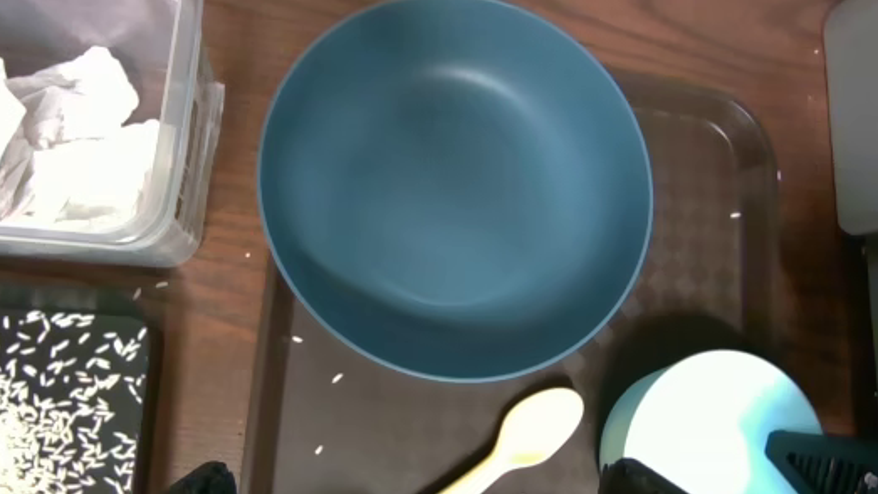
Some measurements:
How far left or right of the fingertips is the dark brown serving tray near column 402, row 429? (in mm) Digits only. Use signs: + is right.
-7
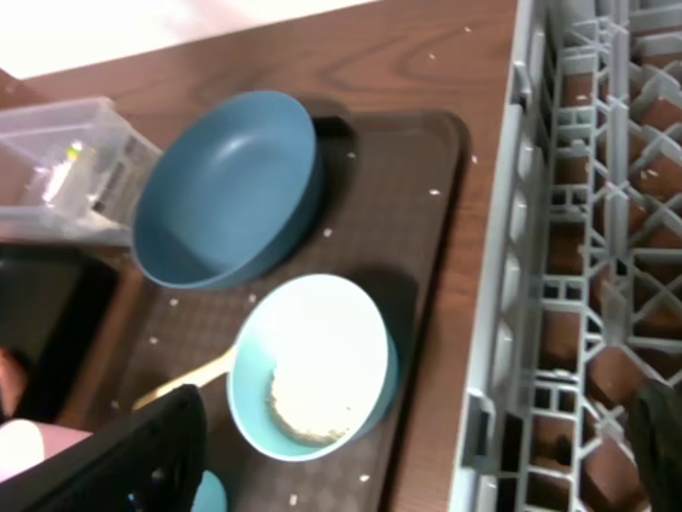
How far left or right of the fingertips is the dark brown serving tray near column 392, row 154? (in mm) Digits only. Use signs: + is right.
-17
